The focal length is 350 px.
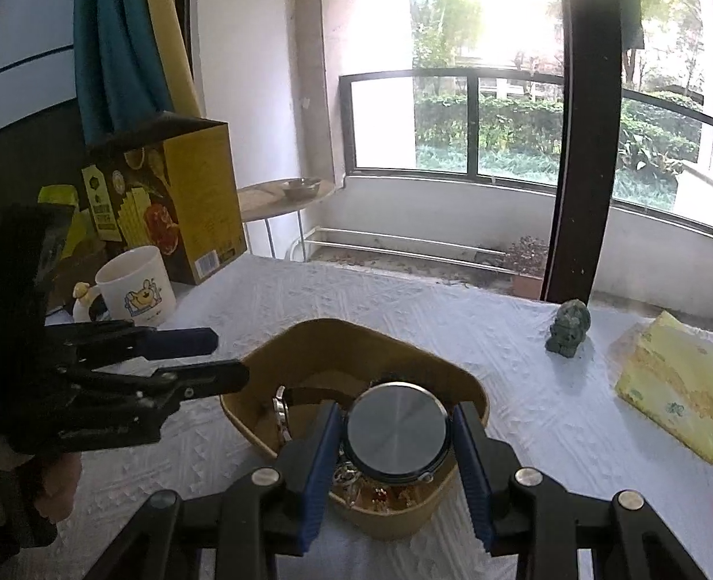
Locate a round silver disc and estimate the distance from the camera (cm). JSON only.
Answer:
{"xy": [396, 428], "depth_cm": 10.8}

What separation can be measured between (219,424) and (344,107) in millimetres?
2071

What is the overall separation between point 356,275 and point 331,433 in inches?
14.22

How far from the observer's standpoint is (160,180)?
1.326 ft

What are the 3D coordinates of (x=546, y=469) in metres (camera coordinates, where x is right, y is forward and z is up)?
(0.125, 0.188, -0.119)

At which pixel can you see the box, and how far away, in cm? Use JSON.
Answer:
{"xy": [286, 348], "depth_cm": 27.2}

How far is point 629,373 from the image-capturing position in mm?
211

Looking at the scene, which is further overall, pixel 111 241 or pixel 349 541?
pixel 111 241

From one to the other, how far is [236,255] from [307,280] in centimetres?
16.2

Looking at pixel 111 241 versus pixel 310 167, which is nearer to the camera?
pixel 111 241

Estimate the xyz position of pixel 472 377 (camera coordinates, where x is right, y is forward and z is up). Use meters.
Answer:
(0.071, 0.203, -0.053)

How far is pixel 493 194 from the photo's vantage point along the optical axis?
5.558 ft

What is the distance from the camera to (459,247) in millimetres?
1917

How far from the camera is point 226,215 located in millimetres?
506

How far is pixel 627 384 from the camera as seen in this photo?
0.213 metres

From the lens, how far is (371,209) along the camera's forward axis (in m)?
2.108

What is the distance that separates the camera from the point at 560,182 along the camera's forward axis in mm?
413

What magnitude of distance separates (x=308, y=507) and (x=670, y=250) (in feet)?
6.638

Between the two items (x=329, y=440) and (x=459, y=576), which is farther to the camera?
(x=459, y=576)

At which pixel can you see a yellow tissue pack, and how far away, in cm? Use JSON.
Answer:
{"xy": [687, 386], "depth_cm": 16.6}
